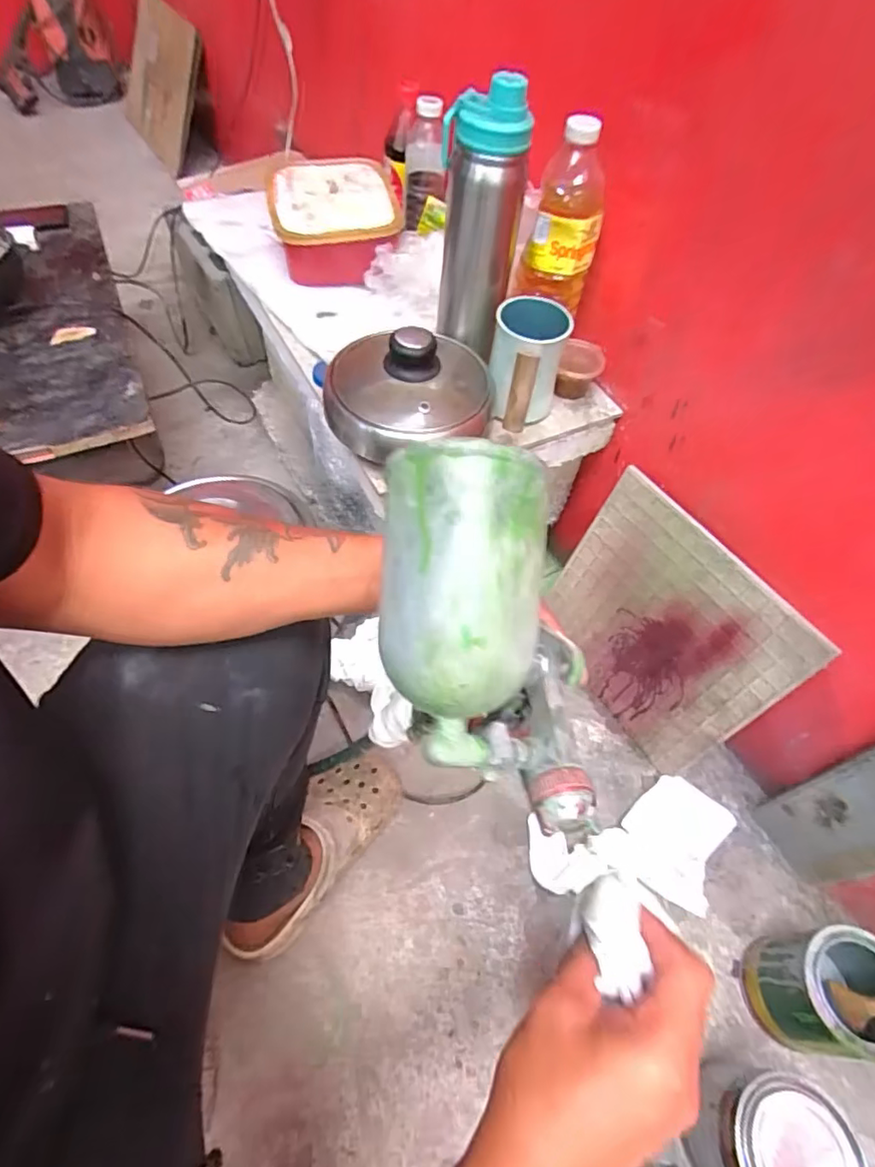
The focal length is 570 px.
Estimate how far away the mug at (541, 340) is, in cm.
63.5
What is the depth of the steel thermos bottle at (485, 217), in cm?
58.5
